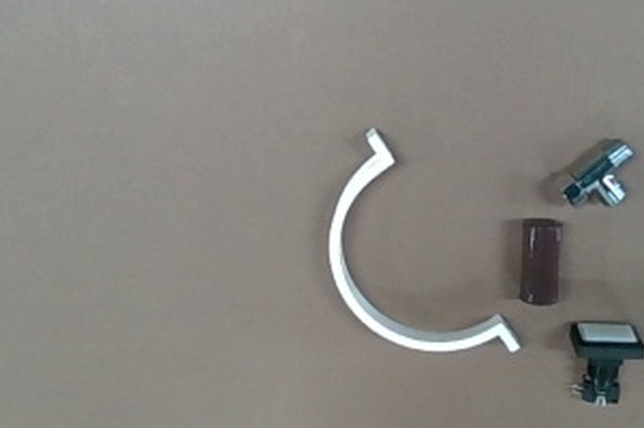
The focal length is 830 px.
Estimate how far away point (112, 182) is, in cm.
64.7
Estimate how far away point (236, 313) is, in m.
0.661
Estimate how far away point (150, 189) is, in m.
0.646
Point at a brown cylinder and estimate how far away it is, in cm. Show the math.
Location: (540, 236)
Endpoints: (538, 304), (542, 219)
Apparent size = sqrt((542 - 538)**2 + (304 - 219)**2) = 85 px
Actual size ~ 6.5 cm
Depth = focal length * actual size / apparent size = 830 * 6.5 / 85 = 63.5 cm
